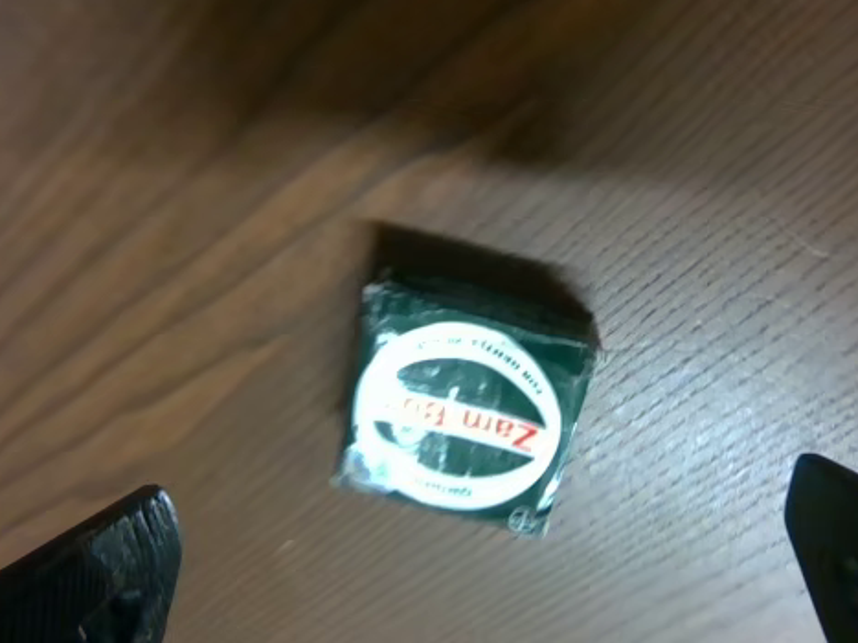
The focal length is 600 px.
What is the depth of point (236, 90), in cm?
16.7
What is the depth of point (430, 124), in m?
0.163
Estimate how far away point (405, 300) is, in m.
0.154
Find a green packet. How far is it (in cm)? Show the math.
Pixel: (474, 360)
Endpoints: (361, 372), (571, 431)
Size in pixels = sqrt((571 - 361)^2 + (431 - 372)^2) = 218 px
True size ≈ 5.8 cm
Depth = focal length * true size / size in pixels = 600 * 5.8 / 218 = 16.0 cm
